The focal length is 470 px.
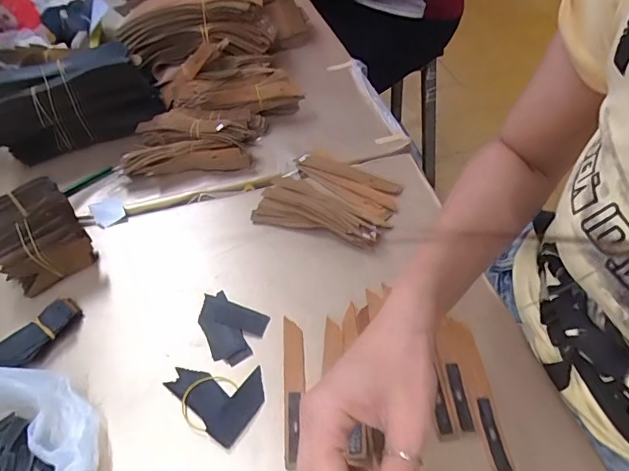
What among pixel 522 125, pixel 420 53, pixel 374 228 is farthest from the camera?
pixel 420 53

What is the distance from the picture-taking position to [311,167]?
21.78 inches

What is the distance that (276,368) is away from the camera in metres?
0.398

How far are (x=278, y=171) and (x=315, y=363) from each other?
242 millimetres

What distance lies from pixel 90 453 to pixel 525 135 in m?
0.405

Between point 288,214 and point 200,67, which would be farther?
point 200,67

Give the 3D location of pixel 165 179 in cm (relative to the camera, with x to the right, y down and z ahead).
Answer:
(-17.8, -6.7, 55.1)

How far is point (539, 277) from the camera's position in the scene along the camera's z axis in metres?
0.430

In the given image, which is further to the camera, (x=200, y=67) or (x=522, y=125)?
(x=200, y=67)

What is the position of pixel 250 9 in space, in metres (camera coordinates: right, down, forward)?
(-0.089, -0.312, 0.643)

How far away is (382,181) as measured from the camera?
1.748 feet

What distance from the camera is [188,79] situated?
0.597 m

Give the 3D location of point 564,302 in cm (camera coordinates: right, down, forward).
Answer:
(19.4, 5.2, 37.7)

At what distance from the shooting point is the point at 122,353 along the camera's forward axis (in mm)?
417

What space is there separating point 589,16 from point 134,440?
0.417m

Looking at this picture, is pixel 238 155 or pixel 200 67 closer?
pixel 238 155

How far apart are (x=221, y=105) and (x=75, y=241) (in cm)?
25.0

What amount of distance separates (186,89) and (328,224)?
27.0 centimetres

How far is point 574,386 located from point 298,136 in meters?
0.396

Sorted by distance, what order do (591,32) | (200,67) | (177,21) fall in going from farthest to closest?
(177,21), (200,67), (591,32)

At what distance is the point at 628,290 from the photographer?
242 mm

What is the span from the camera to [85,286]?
1.530ft

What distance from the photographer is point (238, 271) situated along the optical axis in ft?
1.512
